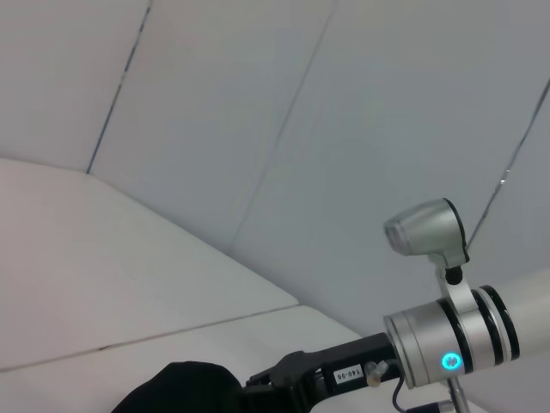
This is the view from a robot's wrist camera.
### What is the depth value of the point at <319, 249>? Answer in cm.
93.0 cm.

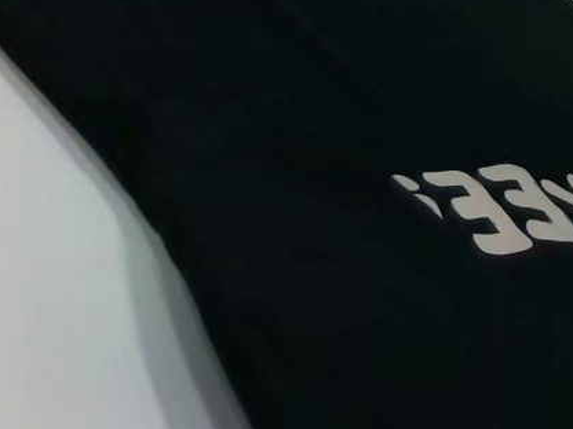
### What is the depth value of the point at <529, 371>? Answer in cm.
30.3 cm.

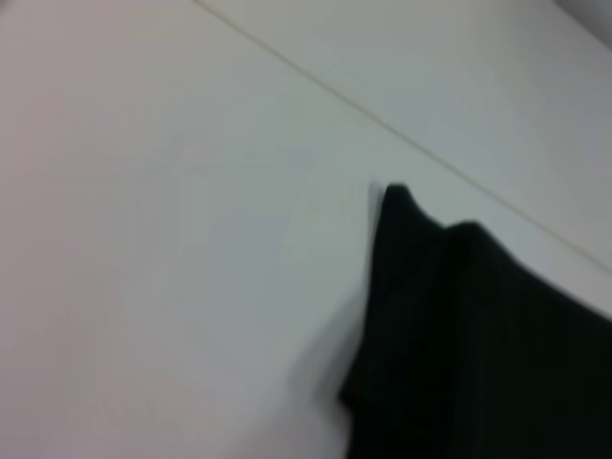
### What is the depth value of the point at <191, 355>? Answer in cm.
20.9 cm.

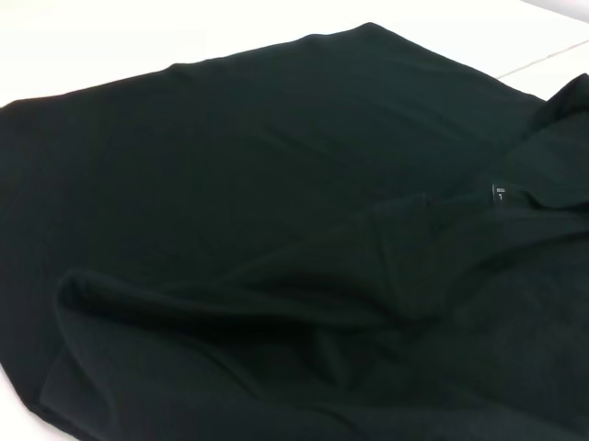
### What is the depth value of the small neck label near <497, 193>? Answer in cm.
40.7 cm.

